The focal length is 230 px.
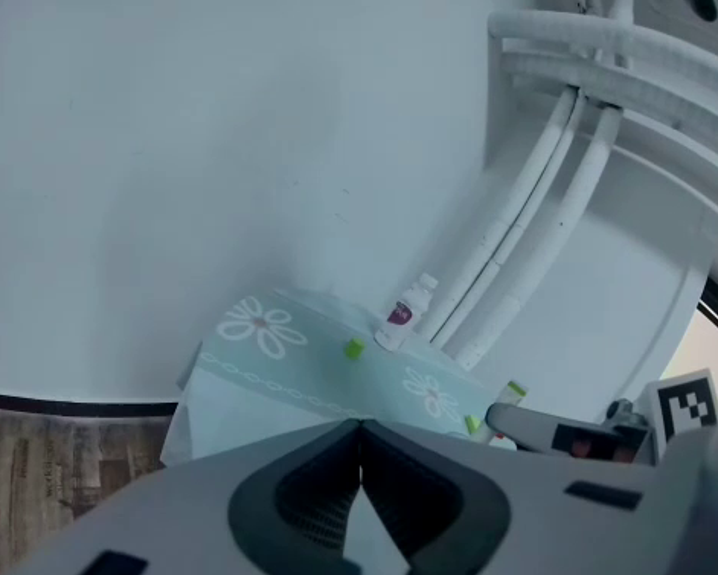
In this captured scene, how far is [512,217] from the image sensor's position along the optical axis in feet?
2.446

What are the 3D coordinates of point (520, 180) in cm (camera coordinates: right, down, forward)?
(60.5, -41.3, 74.0)

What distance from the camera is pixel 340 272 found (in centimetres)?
84.2

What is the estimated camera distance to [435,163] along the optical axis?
0.837 m

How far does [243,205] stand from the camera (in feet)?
1.719

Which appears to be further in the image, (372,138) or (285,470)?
(372,138)

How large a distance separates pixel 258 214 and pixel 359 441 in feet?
1.962

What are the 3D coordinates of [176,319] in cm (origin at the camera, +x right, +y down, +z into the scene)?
(-51.7, 8.1, 54.2)

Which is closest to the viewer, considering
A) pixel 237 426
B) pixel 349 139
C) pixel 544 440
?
pixel 544 440

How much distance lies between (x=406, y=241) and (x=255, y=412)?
0.894 meters

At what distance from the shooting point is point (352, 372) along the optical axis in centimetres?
36.5

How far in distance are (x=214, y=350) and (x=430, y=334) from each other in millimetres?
776

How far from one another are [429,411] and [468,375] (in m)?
0.396

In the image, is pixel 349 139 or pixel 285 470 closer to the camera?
pixel 285 470

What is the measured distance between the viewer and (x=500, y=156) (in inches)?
39.01

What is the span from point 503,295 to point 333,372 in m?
0.670

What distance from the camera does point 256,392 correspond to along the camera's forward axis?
22.2 centimetres

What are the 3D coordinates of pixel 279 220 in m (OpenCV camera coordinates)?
(-0.216, -0.187, 0.606)

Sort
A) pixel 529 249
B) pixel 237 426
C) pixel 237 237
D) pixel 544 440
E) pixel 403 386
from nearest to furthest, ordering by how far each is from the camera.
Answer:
1. pixel 544 440
2. pixel 237 426
3. pixel 403 386
4. pixel 237 237
5. pixel 529 249

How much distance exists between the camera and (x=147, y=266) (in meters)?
0.430

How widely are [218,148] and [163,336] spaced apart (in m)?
0.526

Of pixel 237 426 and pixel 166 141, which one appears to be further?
pixel 166 141

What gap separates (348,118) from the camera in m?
0.565
